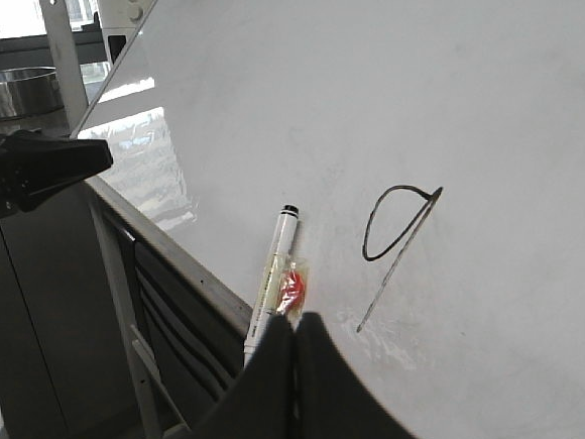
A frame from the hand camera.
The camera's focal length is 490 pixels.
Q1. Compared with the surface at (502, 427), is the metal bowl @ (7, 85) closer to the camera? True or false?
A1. false

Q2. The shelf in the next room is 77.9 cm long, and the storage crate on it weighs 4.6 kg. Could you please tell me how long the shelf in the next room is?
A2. 77.9 cm

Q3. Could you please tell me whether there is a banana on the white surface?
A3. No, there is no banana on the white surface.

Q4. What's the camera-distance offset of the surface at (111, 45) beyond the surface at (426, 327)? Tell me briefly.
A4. About 95.8 centimetres further away.

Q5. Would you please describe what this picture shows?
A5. A white surface with a gray edge holds a white stick-like item with a dark end, a small red item beside it, and a thin stick with a black loop, with dark gripper parts in view and a shiny metal container at the upper left.

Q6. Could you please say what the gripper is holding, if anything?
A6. Nothing that can be seen

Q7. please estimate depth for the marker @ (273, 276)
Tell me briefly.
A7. I'd estimate 37.5 centimetres.

